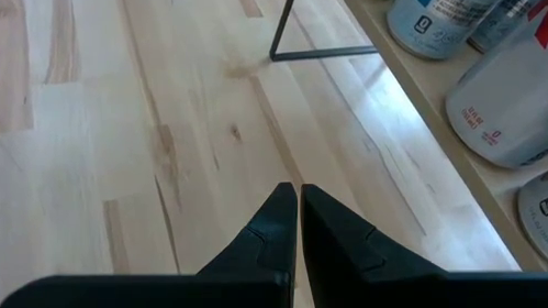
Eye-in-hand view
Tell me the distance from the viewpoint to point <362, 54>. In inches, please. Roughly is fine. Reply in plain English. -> 19 inches from the camera.
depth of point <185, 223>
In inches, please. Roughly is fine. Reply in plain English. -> I'd say 12 inches.
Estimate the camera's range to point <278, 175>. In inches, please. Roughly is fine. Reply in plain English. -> 13 inches or so.
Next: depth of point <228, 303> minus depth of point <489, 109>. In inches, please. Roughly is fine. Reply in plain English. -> My estimate is -6 inches.
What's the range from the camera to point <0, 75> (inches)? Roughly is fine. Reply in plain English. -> About 13 inches from the camera.
